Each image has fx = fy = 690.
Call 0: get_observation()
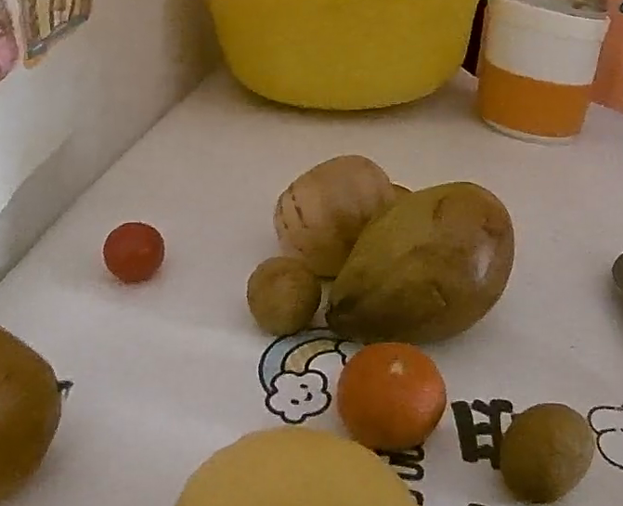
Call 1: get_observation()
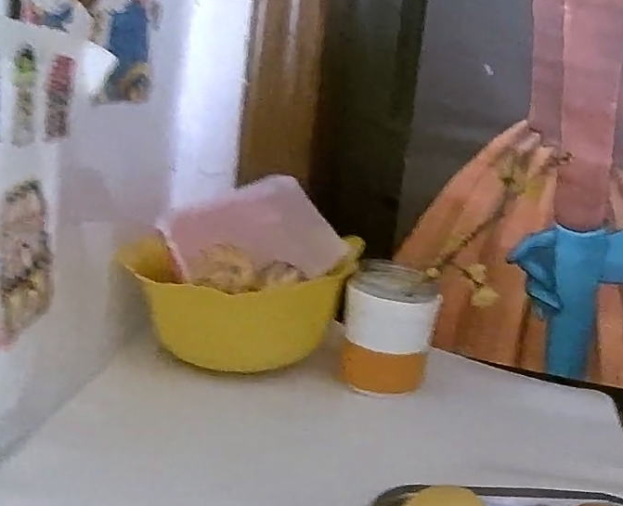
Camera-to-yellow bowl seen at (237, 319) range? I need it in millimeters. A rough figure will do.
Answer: I'd estimate 551 mm.
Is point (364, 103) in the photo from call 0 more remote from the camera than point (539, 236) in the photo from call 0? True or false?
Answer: True
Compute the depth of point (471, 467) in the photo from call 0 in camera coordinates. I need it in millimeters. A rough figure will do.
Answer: It's about 193 mm away.
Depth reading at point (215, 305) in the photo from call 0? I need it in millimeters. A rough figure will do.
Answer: It's roughly 257 mm from the lens.
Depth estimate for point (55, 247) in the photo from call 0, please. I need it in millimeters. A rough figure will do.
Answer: Somewhere near 287 mm.
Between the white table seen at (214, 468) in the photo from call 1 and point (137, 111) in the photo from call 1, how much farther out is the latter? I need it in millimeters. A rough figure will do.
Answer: About 155 mm further away.
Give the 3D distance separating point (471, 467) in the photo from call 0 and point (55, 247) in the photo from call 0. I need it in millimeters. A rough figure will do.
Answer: Close to 197 mm.
